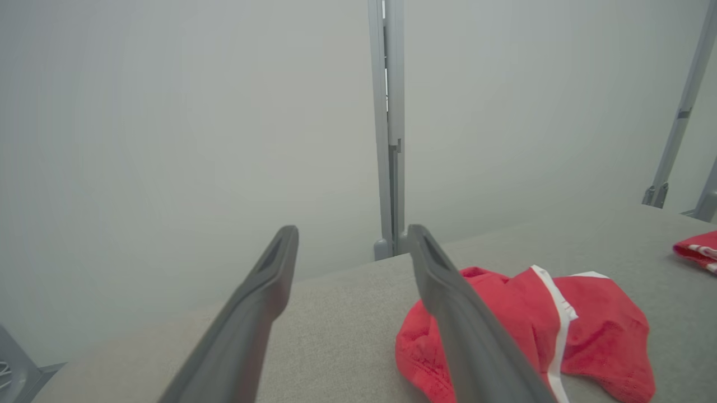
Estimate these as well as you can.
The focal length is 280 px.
From the camera, how far is the point at <415, 131>? Use meters. Roughly is fine.
=> 0.68 m.
If you measured straight from the point at <283, 134> to the point at <324, 97> with a ruler, what would you get? Use meters. Roughly is fine.
=> 0.12 m.
How far does the camera sit from the point at <69, 164>? Use meters. Roughly is fine.
=> 0.51 m.
What is the Euclidean distance between the point at <375, 368> and the point at <69, 164>? Use meters. Roughly is fine.
=> 0.66 m.
Which one is more in the foreground, the point at <114, 74> or the point at <375, 368>?
=> The point at <375, 368>.
How far from the camera would you say the point at <283, 134> is? Use meters. Roughly is fine.
=> 0.60 m.
